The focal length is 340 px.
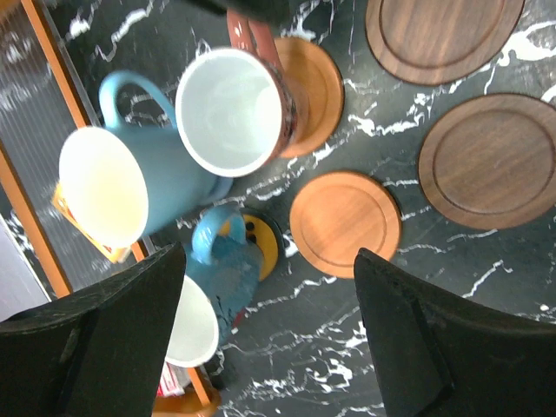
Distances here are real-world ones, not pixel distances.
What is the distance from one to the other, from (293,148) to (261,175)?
41mm

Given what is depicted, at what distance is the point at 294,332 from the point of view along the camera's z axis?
12.99 inches

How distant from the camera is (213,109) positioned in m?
0.214

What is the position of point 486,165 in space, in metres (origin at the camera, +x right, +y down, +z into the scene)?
(0.142, -0.030, 0.222)

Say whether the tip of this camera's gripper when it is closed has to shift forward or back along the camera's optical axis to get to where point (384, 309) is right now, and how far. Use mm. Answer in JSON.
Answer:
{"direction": "back", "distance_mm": 42}

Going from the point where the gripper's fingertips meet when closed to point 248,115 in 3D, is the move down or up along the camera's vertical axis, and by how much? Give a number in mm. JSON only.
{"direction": "up", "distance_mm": 84}

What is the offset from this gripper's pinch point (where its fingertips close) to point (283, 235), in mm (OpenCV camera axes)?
(12, 4, 156)

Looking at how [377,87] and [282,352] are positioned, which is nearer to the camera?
[377,87]

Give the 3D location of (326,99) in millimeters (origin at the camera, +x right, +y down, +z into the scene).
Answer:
(40, -82, 251)

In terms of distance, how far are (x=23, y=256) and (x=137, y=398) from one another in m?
0.467

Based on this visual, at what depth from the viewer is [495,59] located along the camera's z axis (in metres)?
0.210

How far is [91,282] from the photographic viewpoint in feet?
1.431

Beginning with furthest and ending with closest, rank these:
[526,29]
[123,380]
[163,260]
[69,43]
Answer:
[69,43] > [526,29] > [163,260] > [123,380]

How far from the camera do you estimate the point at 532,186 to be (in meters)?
0.215

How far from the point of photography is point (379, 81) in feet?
0.785

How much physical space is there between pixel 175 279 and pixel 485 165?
207mm

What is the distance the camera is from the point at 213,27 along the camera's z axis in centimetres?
27.7

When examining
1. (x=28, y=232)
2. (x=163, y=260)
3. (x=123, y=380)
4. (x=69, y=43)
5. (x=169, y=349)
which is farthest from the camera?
(x=28, y=232)

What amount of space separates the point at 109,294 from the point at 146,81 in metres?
0.192

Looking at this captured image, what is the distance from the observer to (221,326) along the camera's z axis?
0.738 ft

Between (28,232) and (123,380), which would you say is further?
(28,232)

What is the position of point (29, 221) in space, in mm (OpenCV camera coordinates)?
(-309, 13, 429)

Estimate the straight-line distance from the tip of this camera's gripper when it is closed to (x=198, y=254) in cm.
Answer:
9.7

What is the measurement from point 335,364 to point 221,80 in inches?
10.58

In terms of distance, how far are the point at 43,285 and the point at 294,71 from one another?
436 millimetres

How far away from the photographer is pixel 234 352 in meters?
0.370

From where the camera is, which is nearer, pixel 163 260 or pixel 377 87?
pixel 163 260
